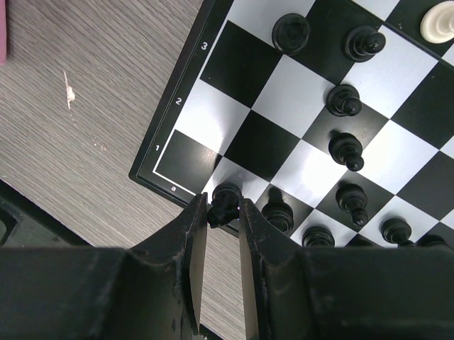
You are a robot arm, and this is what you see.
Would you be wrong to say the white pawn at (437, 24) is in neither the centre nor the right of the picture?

yes

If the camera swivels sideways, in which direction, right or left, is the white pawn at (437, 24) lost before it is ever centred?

left

